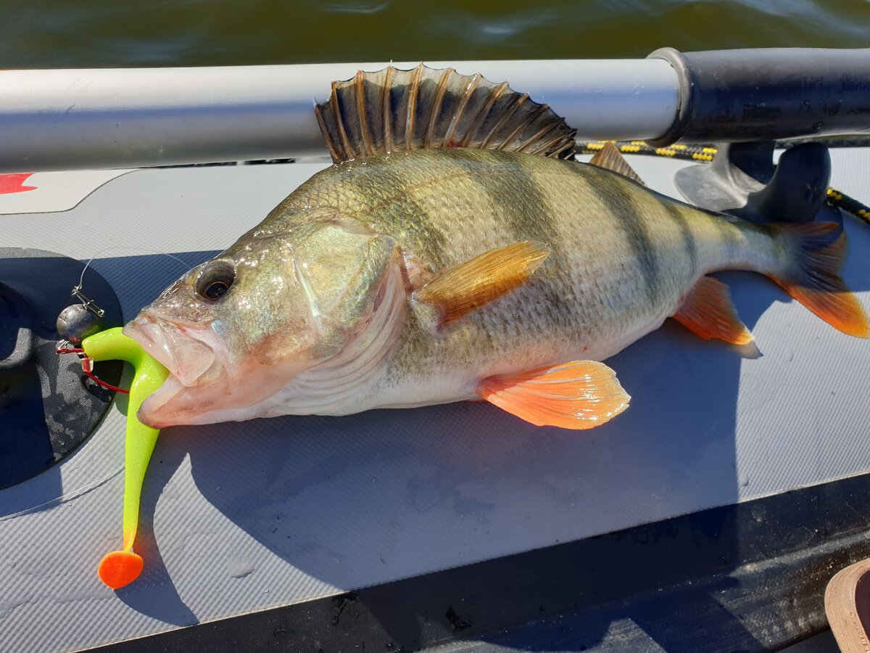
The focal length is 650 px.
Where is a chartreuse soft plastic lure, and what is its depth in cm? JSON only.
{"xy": [134, 445], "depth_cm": 27.5}
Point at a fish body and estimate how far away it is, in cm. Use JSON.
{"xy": [409, 248], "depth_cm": 28.9}
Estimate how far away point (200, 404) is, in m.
0.26
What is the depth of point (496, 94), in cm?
33.2
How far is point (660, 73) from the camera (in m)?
0.38
